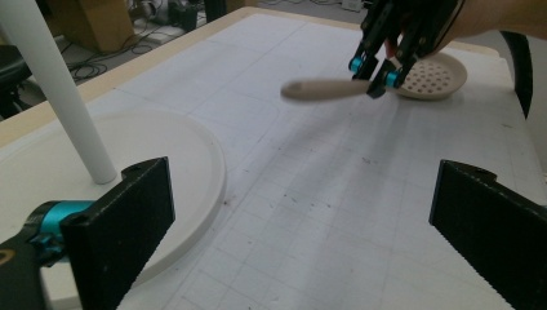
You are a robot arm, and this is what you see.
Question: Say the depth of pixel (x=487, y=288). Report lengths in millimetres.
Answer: 194mm

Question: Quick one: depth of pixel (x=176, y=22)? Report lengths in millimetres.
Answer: 2359mm

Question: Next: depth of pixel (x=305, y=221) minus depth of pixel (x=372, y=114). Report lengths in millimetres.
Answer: -118mm

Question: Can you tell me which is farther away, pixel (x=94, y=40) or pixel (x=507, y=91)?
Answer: pixel (x=94, y=40)

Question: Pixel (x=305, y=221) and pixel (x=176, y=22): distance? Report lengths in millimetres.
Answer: 2577mm

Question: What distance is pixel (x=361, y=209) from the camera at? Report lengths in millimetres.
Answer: 241mm

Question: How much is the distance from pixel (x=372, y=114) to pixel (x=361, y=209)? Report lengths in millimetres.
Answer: 153mm

